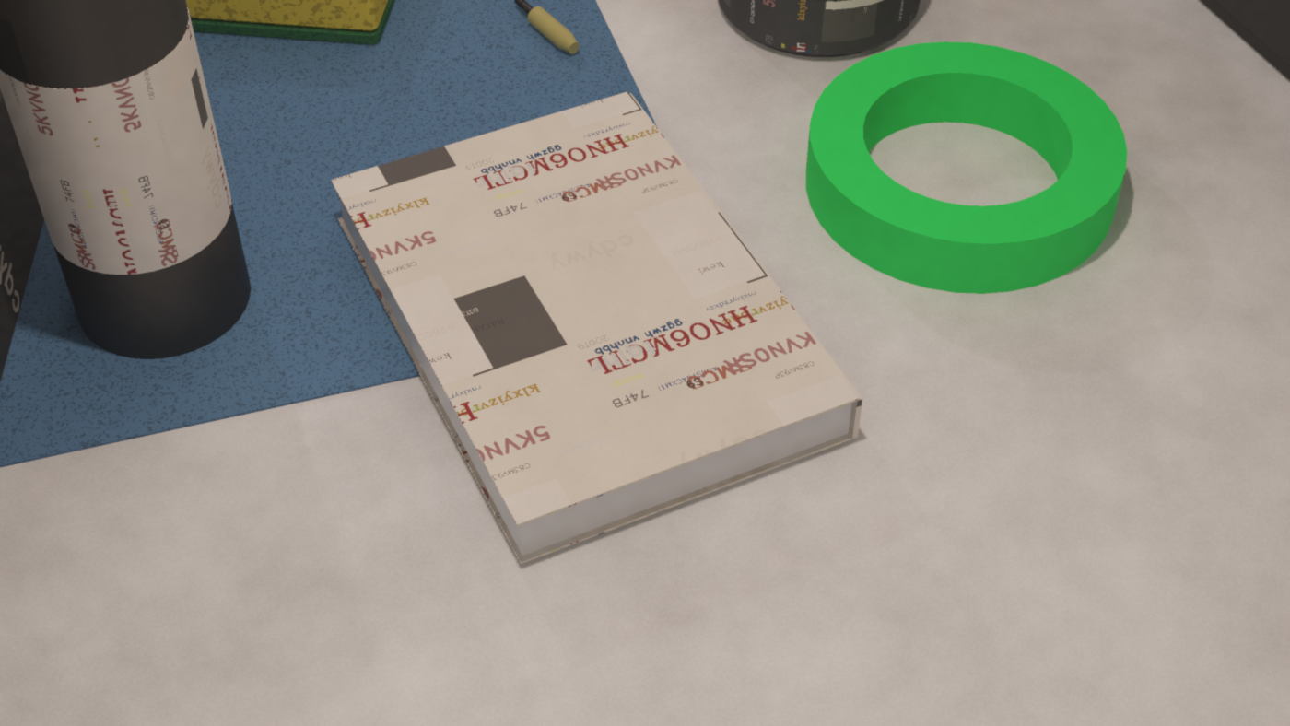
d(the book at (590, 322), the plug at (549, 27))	18.3 cm
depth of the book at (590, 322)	58.1 cm
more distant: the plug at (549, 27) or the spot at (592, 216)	the plug at (549, 27)
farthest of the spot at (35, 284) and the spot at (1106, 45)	the spot at (1106, 45)
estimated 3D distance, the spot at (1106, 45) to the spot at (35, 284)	42.8 cm
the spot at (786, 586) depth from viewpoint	53.3 cm
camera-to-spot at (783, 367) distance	56.7 cm
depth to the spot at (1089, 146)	63.8 cm
